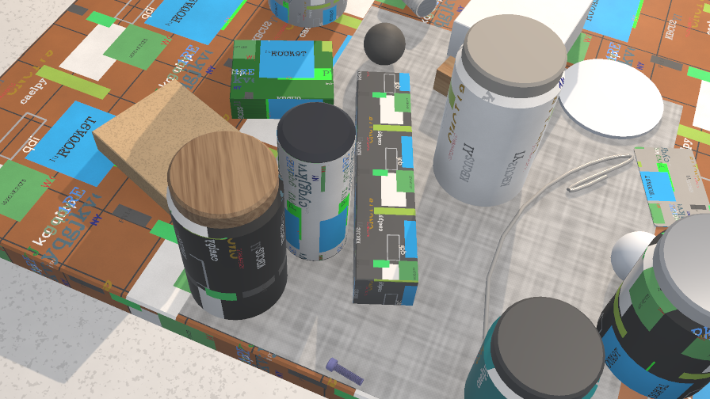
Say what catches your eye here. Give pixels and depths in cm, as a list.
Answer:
- card (671, 184): 66.2 cm
- box (383, 191): 59.4 cm
- coaster (611, 99): 71.3 cm

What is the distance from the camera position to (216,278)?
1.671 ft

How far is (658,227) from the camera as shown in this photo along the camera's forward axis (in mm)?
636

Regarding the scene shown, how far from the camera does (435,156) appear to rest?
0.640 m

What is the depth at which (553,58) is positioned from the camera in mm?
534

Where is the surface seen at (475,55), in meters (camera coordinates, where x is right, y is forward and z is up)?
(0.085, 0.532, 0.102)

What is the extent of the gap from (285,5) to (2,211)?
12.49 inches

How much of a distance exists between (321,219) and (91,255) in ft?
0.622

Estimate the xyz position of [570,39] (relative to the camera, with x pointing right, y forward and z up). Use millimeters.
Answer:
(203, 715, 152)

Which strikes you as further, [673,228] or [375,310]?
[375,310]

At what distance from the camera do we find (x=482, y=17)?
70.9 centimetres

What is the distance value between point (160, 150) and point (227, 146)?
0.160m

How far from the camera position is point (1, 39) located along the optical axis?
1.857 meters

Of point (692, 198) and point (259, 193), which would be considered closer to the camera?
point (259, 193)

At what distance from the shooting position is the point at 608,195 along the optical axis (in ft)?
2.138

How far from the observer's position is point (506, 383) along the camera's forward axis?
0.456 m

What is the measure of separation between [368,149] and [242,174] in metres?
0.169

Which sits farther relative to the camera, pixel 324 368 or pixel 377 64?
pixel 377 64
